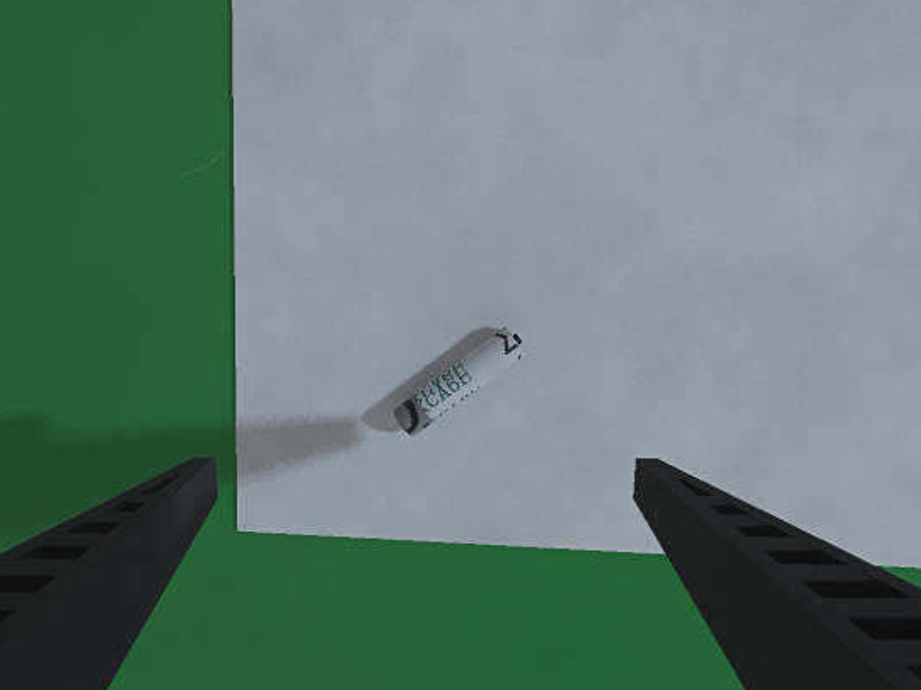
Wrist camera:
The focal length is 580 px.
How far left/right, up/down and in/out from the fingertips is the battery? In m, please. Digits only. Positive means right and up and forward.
[+0.011, +0.008, +0.048]
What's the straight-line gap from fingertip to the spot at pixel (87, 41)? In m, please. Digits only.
0.158
